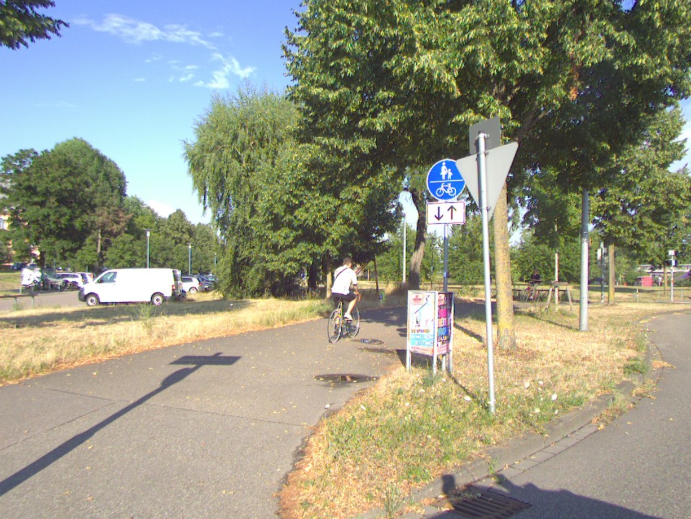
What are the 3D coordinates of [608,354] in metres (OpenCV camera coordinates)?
(4.64, 1.63, 10.18)

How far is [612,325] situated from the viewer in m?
15.6

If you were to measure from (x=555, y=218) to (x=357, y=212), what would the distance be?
744 centimetres

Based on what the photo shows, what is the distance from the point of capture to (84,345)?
9341mm

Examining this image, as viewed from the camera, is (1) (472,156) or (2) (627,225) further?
(2) (627,225)

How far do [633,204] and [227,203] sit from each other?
20.7 meters

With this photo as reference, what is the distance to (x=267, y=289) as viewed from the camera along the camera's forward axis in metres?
29.7

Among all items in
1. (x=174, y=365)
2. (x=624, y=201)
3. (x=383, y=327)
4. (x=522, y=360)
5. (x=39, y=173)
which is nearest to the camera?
(x=174, y=365)

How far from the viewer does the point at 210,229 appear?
2698 cm

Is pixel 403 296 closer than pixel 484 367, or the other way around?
pixel 484 367

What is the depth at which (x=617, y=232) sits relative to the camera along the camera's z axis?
26108 millimetres

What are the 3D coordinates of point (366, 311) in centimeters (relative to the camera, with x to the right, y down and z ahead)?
(70, 175, 1958)

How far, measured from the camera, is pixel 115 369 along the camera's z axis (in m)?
7.99

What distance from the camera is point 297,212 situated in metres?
21.7

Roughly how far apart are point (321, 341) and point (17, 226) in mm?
67023

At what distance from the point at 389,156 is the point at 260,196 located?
15.8 m

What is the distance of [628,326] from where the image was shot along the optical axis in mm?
15365

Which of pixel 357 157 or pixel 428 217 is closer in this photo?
pixel 428 217

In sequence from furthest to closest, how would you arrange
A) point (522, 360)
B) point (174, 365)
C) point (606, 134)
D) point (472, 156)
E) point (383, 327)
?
point (383, 327)
point (606, 134)
point (522, 360)
point (174, 365)
point (472, 156)

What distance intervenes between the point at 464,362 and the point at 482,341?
299cm

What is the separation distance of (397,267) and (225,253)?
48.2 meters

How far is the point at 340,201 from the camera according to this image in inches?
916

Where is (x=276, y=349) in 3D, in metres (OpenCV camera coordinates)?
(-1.30, 1.61, 10.40)
